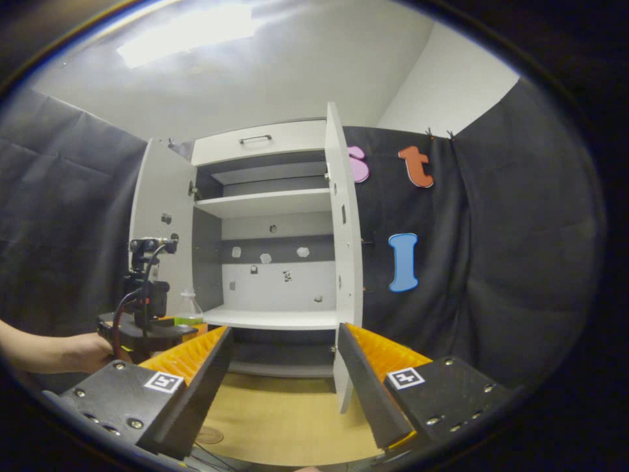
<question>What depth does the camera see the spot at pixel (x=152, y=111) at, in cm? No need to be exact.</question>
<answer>131 cm</answer>
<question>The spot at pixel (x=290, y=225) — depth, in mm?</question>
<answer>910 mm</answer>
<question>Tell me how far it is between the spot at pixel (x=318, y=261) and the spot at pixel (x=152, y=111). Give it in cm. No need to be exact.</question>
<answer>235 cm</answer>
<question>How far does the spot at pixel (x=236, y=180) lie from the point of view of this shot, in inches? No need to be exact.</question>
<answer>35 in</answer>
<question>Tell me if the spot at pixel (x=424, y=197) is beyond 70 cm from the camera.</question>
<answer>Yes</answer>
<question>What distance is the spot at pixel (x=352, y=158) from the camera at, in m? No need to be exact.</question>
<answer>1.02 m</answer>
